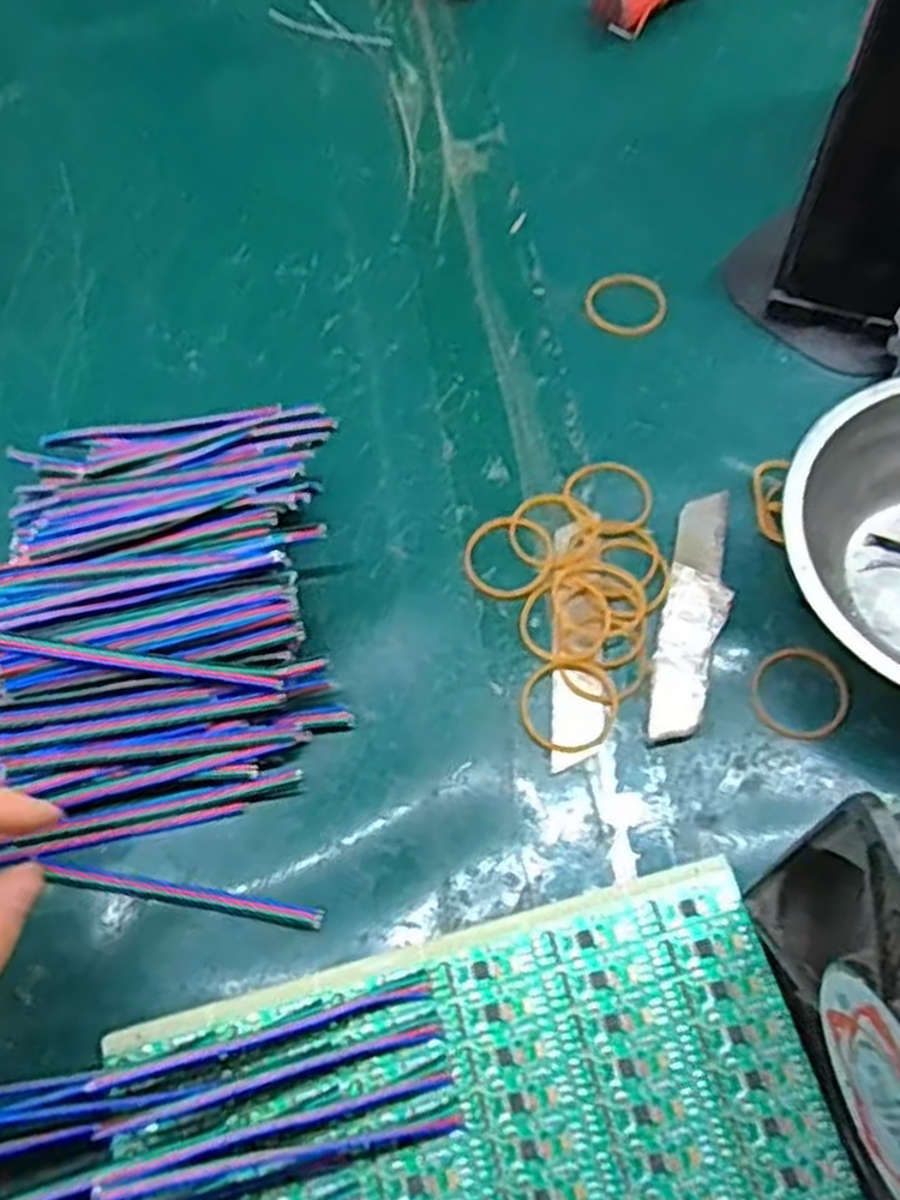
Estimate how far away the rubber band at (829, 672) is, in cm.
32.6
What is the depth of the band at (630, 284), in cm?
41.1
